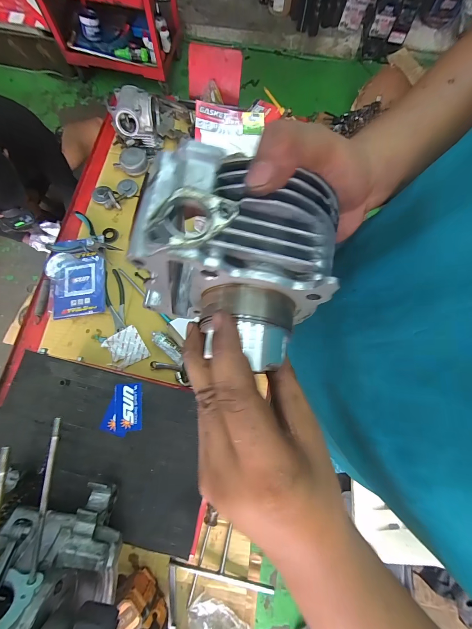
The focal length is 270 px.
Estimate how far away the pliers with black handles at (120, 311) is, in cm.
64.4
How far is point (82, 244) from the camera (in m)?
0.657
